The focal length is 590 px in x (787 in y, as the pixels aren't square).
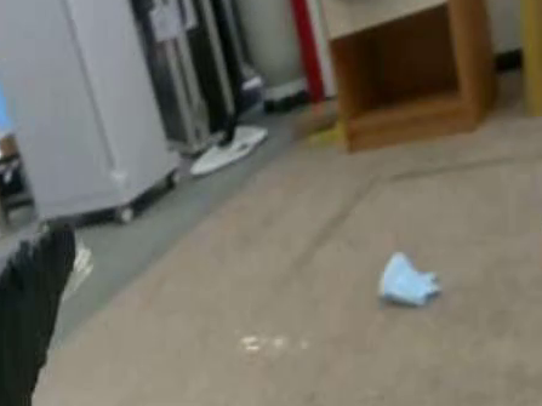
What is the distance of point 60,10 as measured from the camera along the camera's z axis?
80.77 inches

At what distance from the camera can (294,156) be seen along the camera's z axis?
6.743 feet

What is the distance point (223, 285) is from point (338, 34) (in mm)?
718

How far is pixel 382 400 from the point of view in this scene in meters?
0.821

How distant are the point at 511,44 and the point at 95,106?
1.418 meters

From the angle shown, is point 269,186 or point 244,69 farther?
point 244,69

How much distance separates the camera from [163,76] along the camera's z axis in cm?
258.4

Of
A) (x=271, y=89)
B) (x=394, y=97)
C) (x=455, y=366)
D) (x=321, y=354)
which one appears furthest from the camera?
(x=271, y=89)

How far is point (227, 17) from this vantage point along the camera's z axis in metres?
2.826

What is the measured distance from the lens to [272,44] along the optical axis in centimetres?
270.1

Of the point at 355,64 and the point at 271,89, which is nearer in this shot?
the point at 355,64

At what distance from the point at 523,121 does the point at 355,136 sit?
0.483 meters

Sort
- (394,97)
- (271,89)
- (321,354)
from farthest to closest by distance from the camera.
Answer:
1. (271,89)
2. (394,97)
3. (321,354)

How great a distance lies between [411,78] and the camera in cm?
191.6

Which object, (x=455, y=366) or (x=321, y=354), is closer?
(x=455, y=366)

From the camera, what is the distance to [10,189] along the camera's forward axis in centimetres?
313.0

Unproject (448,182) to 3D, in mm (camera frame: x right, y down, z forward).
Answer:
(416, -36, 1389)

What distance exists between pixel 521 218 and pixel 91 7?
1.572 m

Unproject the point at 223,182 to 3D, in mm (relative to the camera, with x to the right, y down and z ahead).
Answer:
(-168, -55, 2122)

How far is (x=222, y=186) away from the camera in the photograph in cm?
209.1

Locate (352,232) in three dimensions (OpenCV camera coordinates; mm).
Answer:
(186, 50, 1348)

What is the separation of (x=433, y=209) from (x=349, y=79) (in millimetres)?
648

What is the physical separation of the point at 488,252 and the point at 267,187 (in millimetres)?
911
